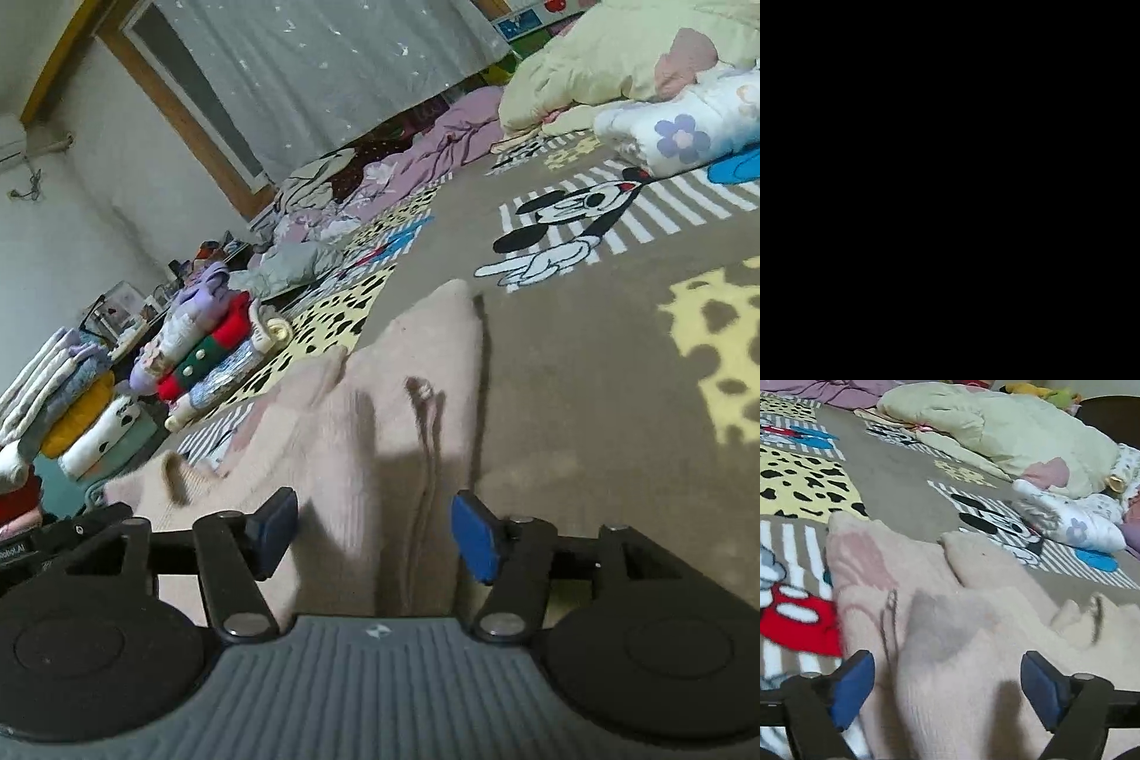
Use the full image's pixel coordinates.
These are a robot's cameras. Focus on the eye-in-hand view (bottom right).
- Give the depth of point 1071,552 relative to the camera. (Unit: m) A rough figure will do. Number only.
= 0.66
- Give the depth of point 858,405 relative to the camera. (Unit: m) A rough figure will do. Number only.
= 1.20
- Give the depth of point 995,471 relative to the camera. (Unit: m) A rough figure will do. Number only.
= 1.00
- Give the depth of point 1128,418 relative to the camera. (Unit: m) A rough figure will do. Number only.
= 1.36
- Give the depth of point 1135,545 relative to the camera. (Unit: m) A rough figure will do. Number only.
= 0.86
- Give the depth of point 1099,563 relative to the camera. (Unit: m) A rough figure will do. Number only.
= 0.67
